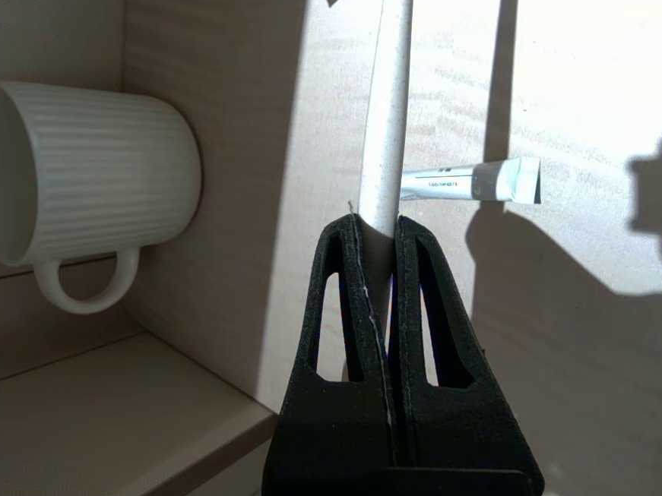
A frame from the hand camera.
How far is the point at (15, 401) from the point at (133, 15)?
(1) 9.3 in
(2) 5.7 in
1
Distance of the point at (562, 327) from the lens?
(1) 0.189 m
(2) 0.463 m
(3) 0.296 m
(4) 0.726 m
1
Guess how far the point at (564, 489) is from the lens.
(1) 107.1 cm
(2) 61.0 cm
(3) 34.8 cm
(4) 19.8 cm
4
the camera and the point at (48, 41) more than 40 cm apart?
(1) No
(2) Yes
1
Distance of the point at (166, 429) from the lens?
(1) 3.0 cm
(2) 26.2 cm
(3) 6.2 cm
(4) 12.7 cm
2
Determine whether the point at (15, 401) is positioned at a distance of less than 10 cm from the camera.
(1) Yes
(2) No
2
